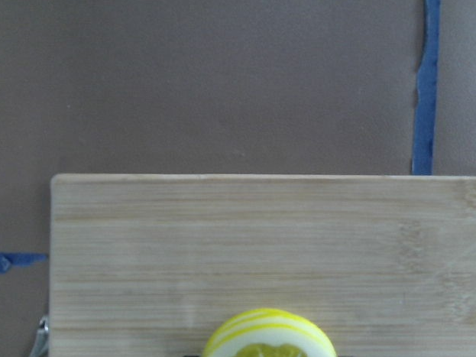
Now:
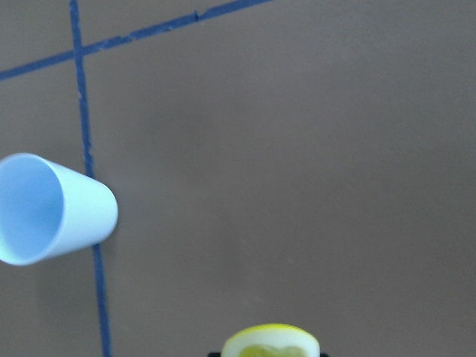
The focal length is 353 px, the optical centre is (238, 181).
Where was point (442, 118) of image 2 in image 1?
out of view
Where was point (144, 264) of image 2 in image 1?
out of view
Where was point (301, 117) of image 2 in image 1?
out of view
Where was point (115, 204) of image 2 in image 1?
out of view
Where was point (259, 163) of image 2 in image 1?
out of view
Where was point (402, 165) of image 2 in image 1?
out of view
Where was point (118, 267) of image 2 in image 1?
out of view
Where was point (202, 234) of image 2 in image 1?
out of view
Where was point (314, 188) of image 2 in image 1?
out of view
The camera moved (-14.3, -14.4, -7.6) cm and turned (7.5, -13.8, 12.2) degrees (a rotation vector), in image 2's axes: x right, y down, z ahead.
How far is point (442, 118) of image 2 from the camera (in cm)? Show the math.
In image 1: out of view, so can't triangulate
Estimated depth ≈ 27.1 cm
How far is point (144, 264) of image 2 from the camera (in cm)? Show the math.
In image 1: out of view, so can't triangulate
Estimated depth ≈ 31.3 cm
